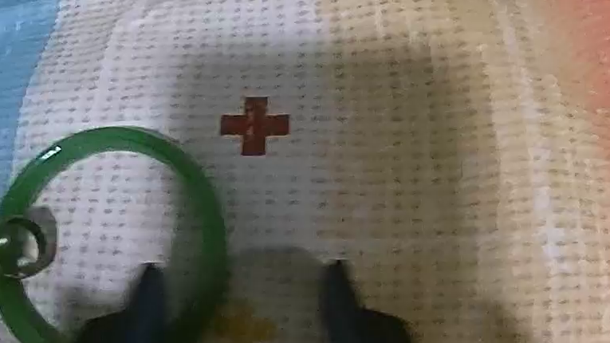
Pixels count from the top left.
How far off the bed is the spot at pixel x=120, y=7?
~0 mm
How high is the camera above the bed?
~120 mm
